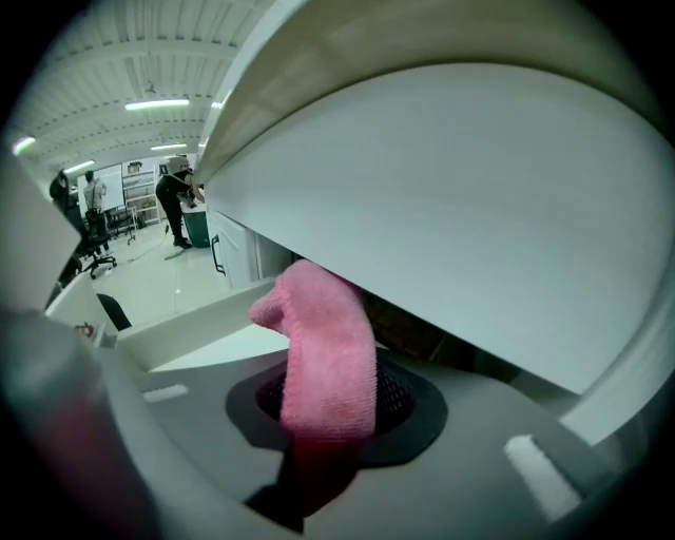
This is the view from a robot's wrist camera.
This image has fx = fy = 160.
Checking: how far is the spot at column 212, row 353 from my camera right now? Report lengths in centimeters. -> 15.6 cm
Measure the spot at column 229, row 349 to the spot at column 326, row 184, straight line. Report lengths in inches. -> 8.6 in
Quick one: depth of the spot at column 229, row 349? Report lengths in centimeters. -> 16.6 cm
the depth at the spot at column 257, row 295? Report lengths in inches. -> 7.8 in
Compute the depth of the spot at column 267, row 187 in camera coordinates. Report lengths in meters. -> 0.113 m
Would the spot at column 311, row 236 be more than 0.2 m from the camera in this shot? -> No
